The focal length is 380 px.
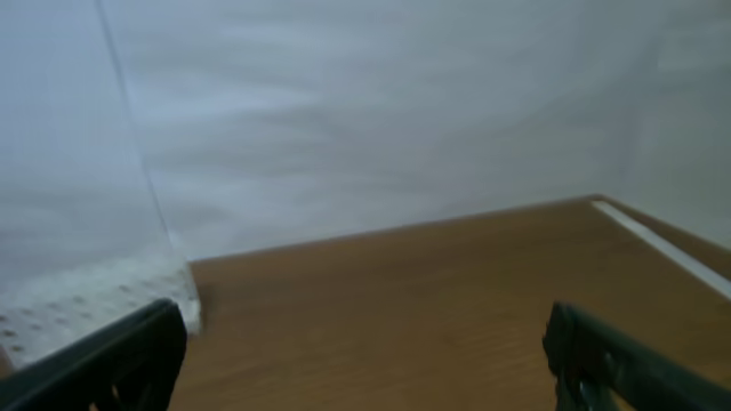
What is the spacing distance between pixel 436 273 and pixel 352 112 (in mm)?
267

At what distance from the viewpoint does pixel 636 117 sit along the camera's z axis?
0.667 metres

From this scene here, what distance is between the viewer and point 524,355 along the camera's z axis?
0.367 meters

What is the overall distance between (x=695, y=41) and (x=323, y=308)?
2.468 feet

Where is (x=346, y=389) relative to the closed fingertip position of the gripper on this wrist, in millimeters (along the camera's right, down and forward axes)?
(-16, 138, 249)

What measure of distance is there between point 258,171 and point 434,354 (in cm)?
36.6

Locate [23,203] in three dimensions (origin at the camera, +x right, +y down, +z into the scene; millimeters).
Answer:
(-483, -8, 527)

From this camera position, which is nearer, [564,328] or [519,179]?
[564,328]

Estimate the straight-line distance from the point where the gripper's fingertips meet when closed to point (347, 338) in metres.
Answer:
0.333

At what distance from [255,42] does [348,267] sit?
342 millimetres

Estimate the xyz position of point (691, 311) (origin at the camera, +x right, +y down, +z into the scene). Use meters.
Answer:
(0.356, 0.111, 0.403)

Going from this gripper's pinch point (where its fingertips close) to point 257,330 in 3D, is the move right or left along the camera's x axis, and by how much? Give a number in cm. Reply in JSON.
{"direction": "left", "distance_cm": 12.5}

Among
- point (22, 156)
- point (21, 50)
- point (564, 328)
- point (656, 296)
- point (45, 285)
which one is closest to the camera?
point (564, 328)

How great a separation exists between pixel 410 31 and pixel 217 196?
14.97 inches

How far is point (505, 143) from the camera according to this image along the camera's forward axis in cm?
63.2

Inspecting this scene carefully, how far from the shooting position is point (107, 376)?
72mm

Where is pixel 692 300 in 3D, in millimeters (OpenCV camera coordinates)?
(371, 103, 419)

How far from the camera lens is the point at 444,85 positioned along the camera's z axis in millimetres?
575

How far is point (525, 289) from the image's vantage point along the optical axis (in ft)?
1.524

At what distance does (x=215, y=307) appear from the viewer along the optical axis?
0.487m

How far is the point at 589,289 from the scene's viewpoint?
45.3cm

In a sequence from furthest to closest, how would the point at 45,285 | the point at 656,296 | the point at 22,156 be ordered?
1. the point at 22,156
2. the point at 656,296
3. the point at 45,285

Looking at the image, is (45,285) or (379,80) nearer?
(45,285)

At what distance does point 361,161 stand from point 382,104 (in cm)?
9.3

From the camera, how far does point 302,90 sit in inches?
21.39

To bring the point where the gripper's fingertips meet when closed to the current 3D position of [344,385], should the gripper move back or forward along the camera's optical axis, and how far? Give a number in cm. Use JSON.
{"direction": "forward", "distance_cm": 25.3}
